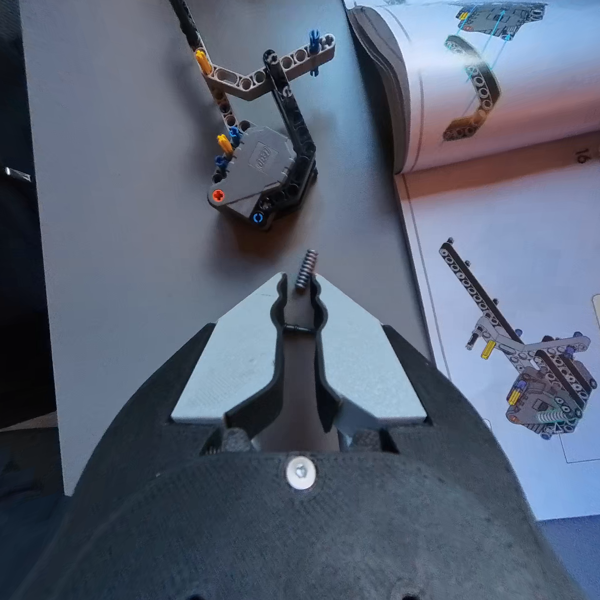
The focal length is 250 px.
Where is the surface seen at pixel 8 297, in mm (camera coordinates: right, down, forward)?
(-224, -2, 193)

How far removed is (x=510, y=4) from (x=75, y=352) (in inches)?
12.52

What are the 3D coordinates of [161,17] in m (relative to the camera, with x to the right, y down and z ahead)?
(-0.100, -0.203, 0.181)

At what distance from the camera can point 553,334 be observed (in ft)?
0.44

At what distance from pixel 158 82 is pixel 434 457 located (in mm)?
261

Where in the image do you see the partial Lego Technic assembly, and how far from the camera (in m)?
(259,162), 0.131 m

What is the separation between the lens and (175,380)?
7.3 cm

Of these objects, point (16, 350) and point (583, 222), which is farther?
point (16, 350)

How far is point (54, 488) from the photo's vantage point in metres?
0.23

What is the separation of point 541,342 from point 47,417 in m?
0.45

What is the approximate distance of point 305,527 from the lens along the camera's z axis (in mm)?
43

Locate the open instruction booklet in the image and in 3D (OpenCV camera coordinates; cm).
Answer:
(487, 292), at (10.4, -0.4, 14.0)

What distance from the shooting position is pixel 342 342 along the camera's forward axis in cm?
8.7

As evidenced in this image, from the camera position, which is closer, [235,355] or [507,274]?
[235,355]

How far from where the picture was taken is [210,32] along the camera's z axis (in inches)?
6.89

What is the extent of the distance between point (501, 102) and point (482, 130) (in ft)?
0.04

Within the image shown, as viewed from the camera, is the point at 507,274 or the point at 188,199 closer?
the point at 507,274

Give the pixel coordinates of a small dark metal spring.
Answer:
(307, 269)

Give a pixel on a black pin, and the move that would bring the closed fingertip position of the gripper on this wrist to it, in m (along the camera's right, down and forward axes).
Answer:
(297, 329), offset (-0.001, 0.032, -0.001)

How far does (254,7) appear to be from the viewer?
171 millimetres

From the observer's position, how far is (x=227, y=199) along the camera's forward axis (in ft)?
0.44
